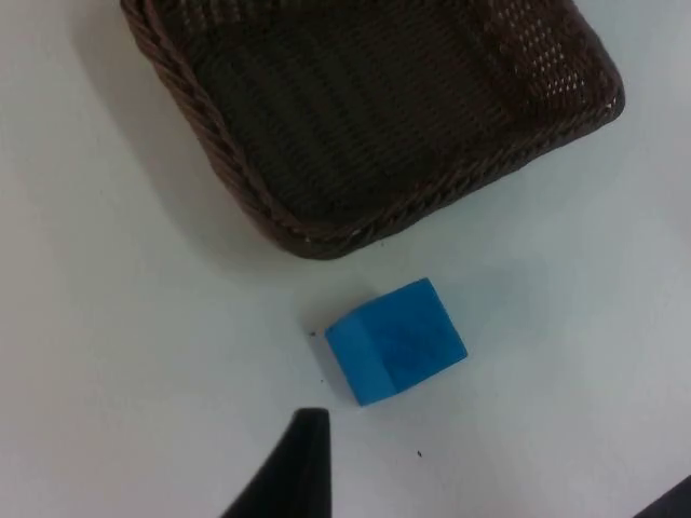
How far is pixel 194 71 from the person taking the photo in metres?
0.394

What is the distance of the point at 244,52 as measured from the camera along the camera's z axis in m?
0.411

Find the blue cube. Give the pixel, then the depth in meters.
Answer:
(396, 341), 0.337 meters

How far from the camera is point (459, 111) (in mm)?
457

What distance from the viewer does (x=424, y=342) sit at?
0.342 meters

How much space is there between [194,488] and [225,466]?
17 millimetres

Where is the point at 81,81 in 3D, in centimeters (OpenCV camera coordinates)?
(-15.3, -10.9, 38.1)

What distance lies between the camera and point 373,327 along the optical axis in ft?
1.101

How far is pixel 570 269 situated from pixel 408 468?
18.7 centimetres

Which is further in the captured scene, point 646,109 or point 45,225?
point 646,109

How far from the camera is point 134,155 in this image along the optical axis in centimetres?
37.6

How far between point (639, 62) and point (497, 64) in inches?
6.39

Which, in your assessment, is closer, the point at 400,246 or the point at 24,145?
the point at 24,145

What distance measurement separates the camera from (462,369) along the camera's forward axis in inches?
15.85

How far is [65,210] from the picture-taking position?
0.351 m

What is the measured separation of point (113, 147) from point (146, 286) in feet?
0.277

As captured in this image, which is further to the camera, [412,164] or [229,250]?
[412,164]

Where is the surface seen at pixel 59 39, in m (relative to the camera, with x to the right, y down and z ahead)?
(-0.167, -0.134, 0.386)
